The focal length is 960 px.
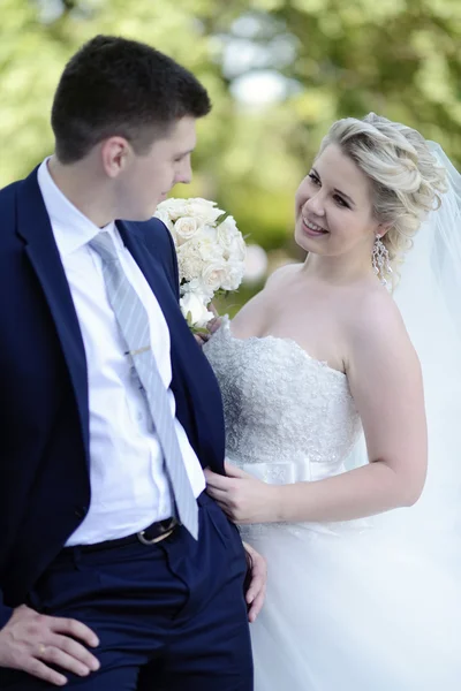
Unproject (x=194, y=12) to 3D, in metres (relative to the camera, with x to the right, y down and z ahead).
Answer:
(-0.28, -2.54, 7.33)

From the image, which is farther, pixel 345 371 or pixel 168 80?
pixel 345 371

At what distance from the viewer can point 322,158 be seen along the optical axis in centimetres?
319

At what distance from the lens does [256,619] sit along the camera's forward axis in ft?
9.98

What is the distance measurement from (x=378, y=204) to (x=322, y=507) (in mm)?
986

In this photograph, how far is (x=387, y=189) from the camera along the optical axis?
308cm

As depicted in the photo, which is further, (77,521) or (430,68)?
(430,68)

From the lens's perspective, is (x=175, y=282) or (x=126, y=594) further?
(x=175, y=282)

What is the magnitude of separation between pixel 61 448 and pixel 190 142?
31.7 inches

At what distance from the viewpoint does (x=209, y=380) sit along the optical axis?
8.56 feet

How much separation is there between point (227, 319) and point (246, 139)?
14.9ft

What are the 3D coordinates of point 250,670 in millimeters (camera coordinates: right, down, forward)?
(54, 867, 2562)

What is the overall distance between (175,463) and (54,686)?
57 centimetres

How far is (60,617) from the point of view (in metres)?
2.19

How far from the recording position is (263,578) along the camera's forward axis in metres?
2.78

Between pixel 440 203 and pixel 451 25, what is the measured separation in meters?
4.98

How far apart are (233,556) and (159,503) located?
344mm

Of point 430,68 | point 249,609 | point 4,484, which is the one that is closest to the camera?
point 4,484

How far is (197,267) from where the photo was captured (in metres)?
3.09

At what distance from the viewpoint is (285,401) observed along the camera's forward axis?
3127 millimetres

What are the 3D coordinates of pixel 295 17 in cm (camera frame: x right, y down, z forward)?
(53, -268, 788)

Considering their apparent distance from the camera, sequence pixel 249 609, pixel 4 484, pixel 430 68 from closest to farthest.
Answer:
1. pixel 4 484
2. pixel 249 609
3. pixel 430 68

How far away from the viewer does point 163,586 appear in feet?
7.52
